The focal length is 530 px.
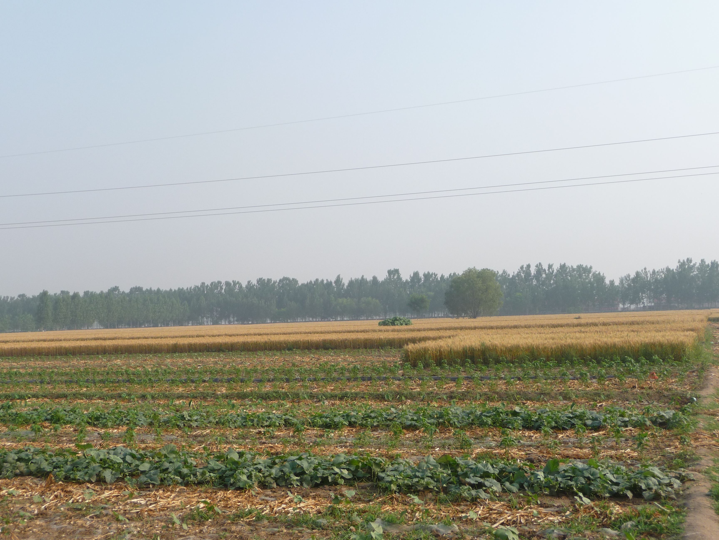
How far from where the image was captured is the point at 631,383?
614 inches

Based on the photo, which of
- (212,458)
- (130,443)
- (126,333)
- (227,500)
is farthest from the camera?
(126,333)

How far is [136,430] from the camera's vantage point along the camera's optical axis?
10.9 metres

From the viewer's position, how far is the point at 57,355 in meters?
37.6

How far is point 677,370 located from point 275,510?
16752 mm

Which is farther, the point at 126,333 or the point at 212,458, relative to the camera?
the point at 126,333

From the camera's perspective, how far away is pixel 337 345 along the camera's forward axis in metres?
33.8

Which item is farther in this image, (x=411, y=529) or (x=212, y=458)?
(x=212, y=458)

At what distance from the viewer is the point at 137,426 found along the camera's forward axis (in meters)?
11.3

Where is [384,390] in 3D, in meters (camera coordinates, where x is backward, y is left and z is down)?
(-15.99, -0.76, 3.60)

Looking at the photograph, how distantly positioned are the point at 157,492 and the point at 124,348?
34332 millimetres

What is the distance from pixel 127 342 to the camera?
38.9m

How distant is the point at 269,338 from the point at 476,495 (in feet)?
107

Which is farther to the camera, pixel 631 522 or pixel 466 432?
pixel 466 432

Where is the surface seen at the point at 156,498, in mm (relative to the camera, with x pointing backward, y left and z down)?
(-6477, 2462, 2763)

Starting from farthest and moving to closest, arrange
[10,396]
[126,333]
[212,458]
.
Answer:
[126,333] → [10,396] → [212,458]

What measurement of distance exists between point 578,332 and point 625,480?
24.9m

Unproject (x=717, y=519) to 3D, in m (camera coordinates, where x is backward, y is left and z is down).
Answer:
(-5.28, -3.54, 2.46)

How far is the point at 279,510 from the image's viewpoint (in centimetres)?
595

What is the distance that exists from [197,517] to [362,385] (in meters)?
11.7

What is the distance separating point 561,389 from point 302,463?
10.3 meters

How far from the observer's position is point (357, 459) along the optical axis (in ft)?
23.0

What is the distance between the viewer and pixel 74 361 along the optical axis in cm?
3238
